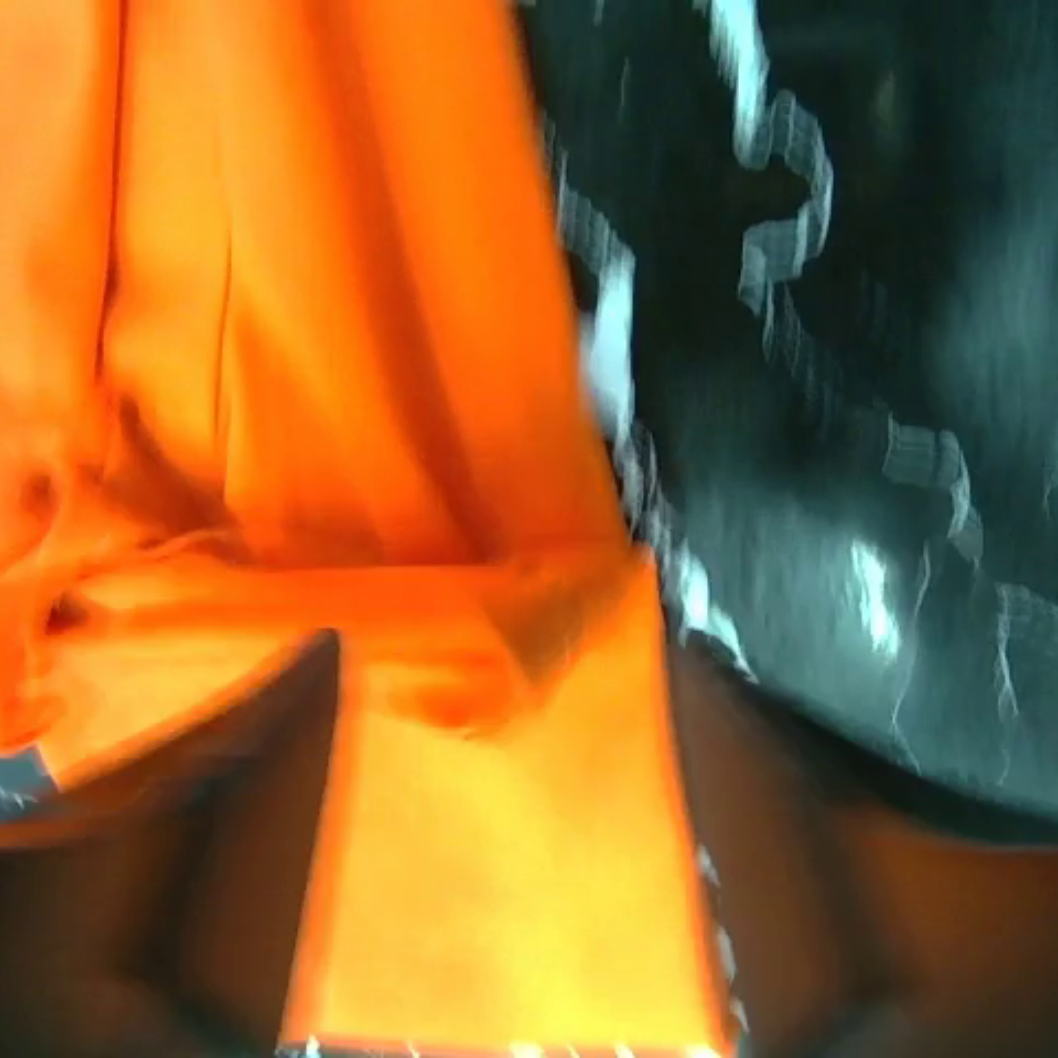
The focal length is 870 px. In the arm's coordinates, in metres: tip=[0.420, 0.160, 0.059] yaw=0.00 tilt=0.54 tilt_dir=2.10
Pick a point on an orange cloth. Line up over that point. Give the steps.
Orange cloth: pixel (192, 362)
Spot straight below the gripper: (548, 585)
Error right in the image ≈ -0.081 m
Error up in the image ≈ 0.039 m
Image right, in the arm's axes = (cos(yaw), sin(yaw)) = (cos(0.00), sin(0.00)) = (1.000, 0.000)
Image up, in the arm's axes = (-sin(yaw), cos(yaw)) = (0.000, 1.000)
Move = error right · image right + error up · image up = -0.081 · (1.000, 0.000) + 0.039 · (0.000, 1.000) = (-0.081, 0.039) m
Goal = tip + move = (0.420, 0.160) + (-0.081, 0.039) = (0.339, 0.199) m
Length of the move = √((-0.081)² + 0.039²) = 0.090 m
Already lined up (within 0.02 m)? 0.090 ≥ 0.02, so no
